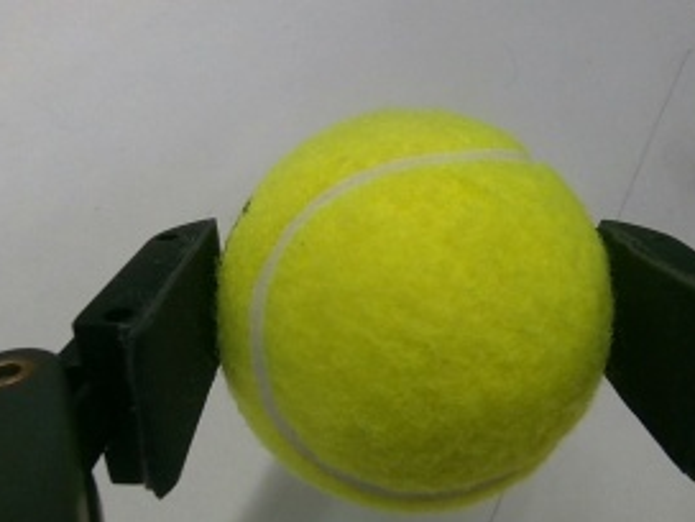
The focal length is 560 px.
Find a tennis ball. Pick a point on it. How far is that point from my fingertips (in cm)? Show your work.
Where the fingertips would meet: pixel (394, 283), depth ~ 10.8 cm
Tennis ball: pixel (412, 310), depth ~ 7.8 cm
Ahead = object depth - fingertip depth = 7.8 - 10.8 = -3.0 cm
Right of the fingertips ~ 0.1 cm
Down from the fingertips ~ 0.5 cm
Total distance = sqrt(ahead**2 + right**2 + down**2) = sqrt((-3.0)**2 + 0.1**2 + 0.5**2) = 3.0 cm
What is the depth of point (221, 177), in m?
0.208
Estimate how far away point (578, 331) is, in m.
0.086
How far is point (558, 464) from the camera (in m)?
0.170
